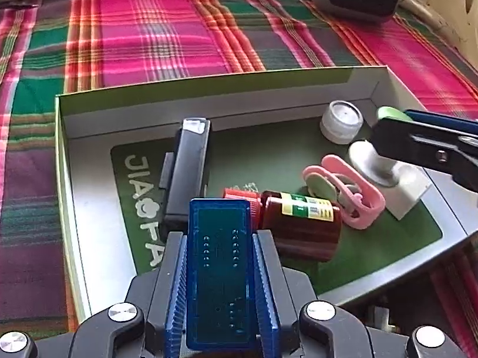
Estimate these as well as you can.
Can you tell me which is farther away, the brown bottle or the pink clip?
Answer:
The pink clip.
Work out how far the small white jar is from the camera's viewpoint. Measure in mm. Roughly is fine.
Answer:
About 233 mm.
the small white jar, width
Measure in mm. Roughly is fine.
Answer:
About 28 mm.
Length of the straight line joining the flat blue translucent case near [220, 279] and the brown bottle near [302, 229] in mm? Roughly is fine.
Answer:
About 59 mm.
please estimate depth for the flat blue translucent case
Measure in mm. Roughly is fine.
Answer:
About 112 mm.
